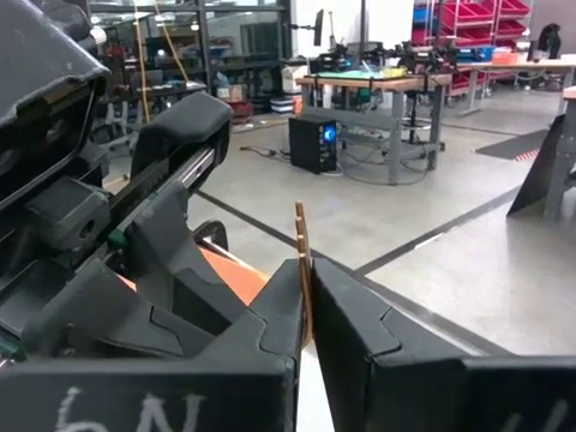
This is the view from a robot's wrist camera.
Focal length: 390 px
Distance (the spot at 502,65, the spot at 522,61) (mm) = 339
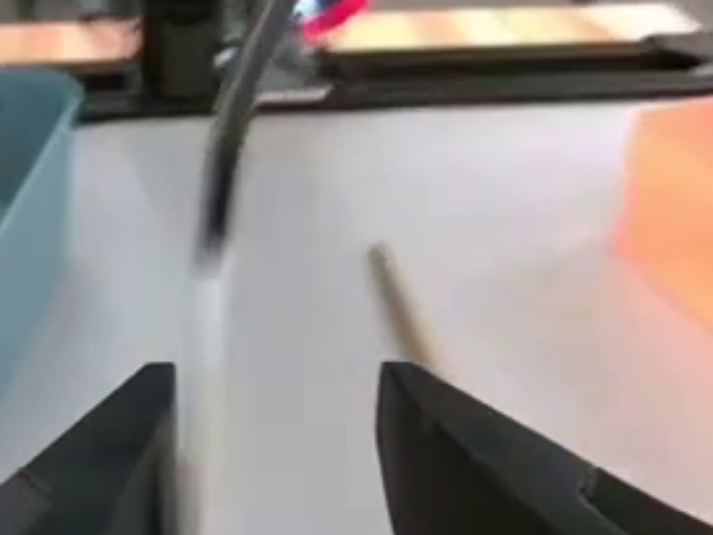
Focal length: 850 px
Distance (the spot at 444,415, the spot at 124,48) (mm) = 541
